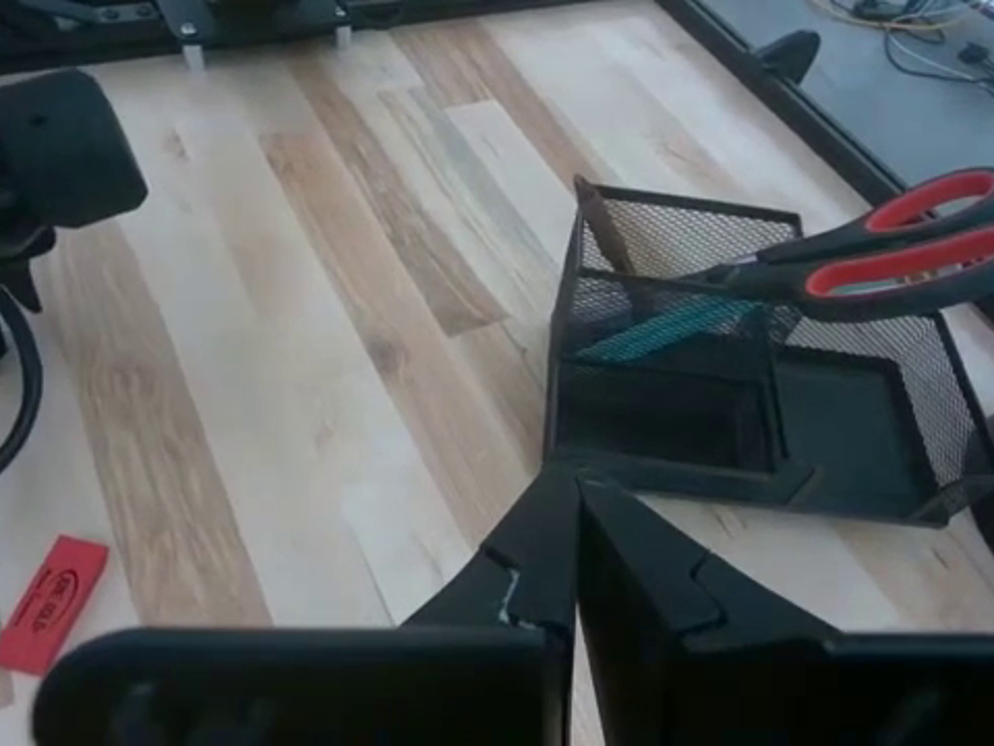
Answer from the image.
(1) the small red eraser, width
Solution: 2.2 cm
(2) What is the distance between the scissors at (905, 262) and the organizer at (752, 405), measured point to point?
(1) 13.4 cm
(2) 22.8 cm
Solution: (1) 13.4 cm
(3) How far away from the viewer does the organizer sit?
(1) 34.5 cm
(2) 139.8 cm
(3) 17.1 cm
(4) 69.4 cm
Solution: (1) 34.5 cm
